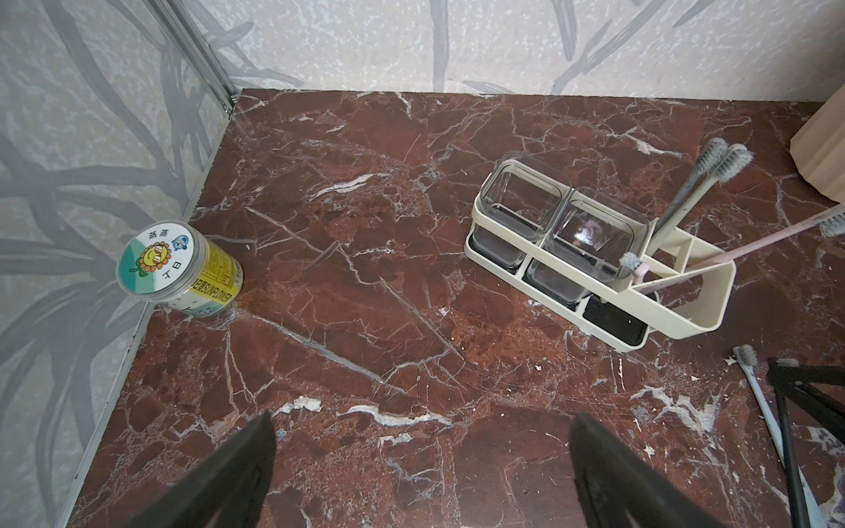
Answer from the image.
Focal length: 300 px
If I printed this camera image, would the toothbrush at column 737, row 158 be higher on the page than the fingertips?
yes
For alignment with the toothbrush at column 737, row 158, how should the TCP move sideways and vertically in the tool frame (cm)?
right 22.5 cm and up 5.5 cm
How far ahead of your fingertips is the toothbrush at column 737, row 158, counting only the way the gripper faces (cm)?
approx. 15.5 cm
